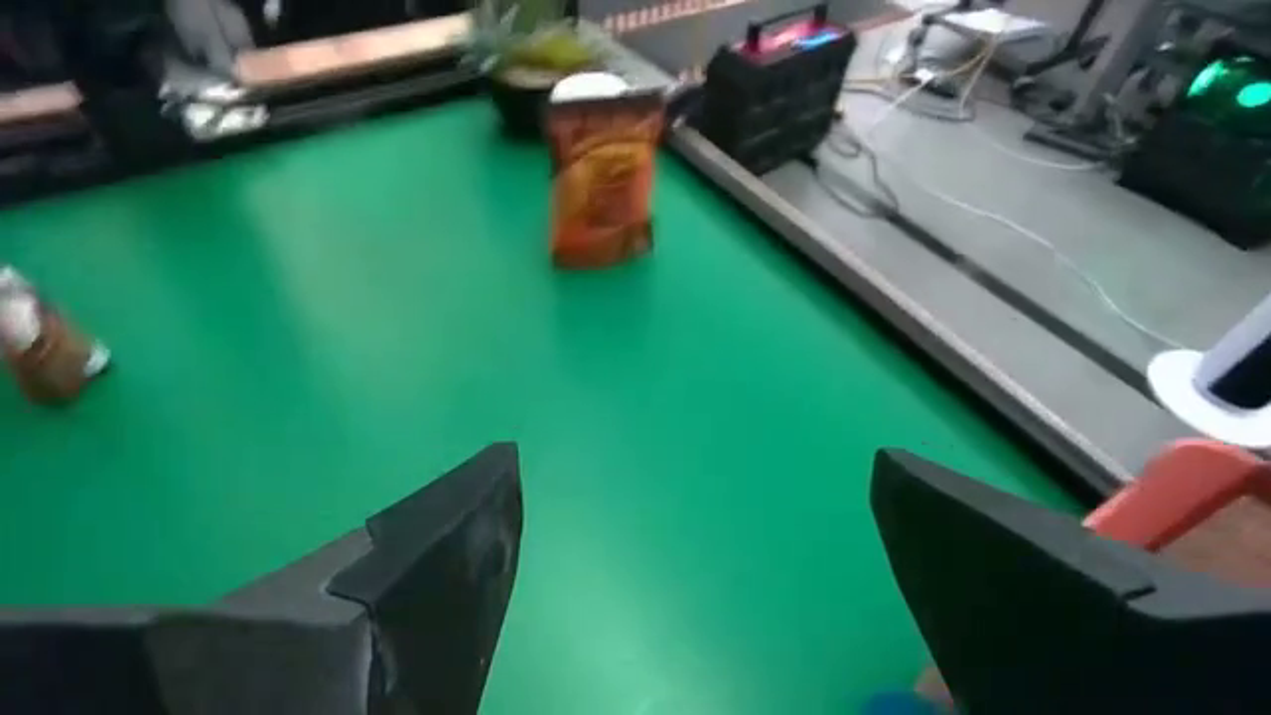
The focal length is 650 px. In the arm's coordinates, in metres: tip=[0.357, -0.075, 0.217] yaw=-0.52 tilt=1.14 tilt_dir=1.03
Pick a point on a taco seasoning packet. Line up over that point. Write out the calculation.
Taco seasoning packet: at (602, 116)
Going straight down, the gripper lands: below the image
Error right in the image ≈ -0.031 m
Error up in the image ≈ 0.315 m
Image right, in the arm's axes = (cos(yaw), sin(yaw)) = (cos(-0.52), sin(-0.52)) = (0.868, -0.497)
Image up, in the arm's axes = (-sin(yaw), cos(yaw)) = (0.497, 0.868)
Move = error right × image right + error up × image up = -0.031 × (0.868, -0.497) + 0.315 × (0.497, 0.868) = (0.130, 0.289) m
Goal = tip + move = (0.357, -0.075) + (0.130, 0.289) = (0.487, 0.214) m
Distance to move = √(0.130² + 0.289²) = 0.317 m
Lined up to begin with (within 0.02 m)? 0.317 ≥ 0.02, so no
